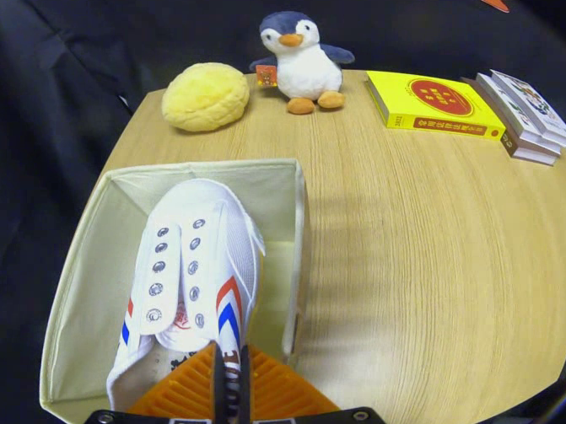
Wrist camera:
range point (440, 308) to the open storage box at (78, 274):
387mm
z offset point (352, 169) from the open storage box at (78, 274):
212mm
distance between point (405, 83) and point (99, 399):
728mm
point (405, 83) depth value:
463mm
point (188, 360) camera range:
106mm
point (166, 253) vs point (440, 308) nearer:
Point (166, 253)
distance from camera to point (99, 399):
164mm
